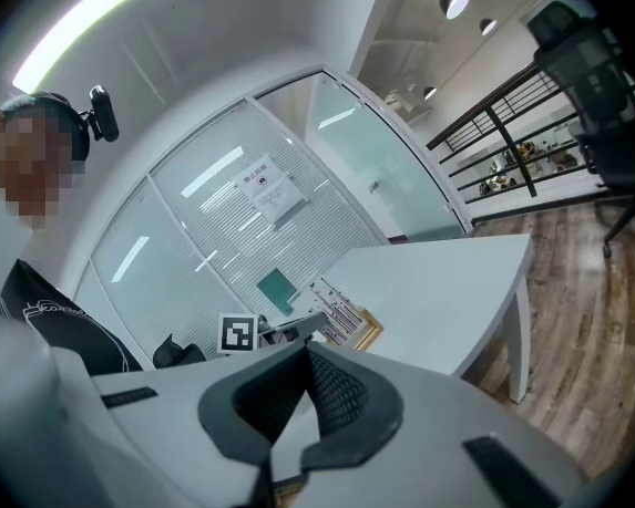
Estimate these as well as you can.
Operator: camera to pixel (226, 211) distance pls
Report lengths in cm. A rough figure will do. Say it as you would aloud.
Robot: One hundred ten centimetres
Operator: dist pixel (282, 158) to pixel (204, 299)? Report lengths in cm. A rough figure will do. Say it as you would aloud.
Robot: One hundred twenty-one centimetres
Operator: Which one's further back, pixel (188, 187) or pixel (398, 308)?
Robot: Pixel (188, 187)
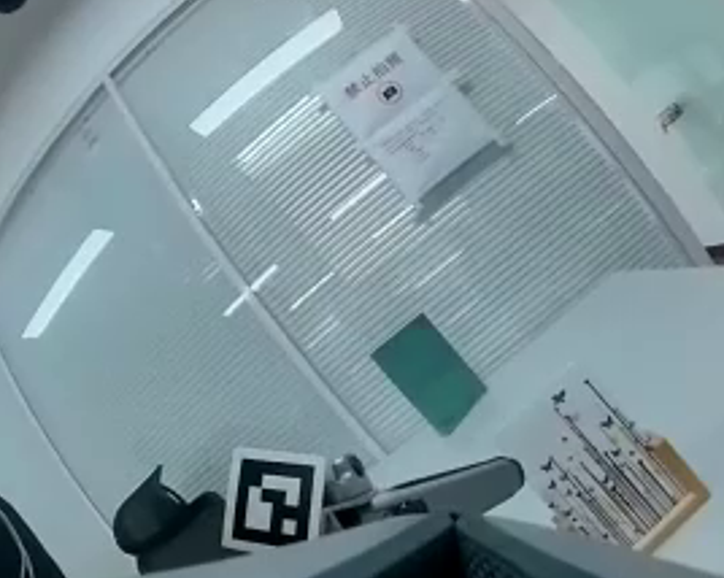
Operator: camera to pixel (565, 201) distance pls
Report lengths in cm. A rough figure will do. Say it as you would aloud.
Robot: One hundred five centimetres
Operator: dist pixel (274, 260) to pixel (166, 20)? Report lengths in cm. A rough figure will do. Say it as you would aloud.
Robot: One hundred one centimetres
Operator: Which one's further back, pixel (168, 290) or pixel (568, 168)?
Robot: Pixel (168, 290)
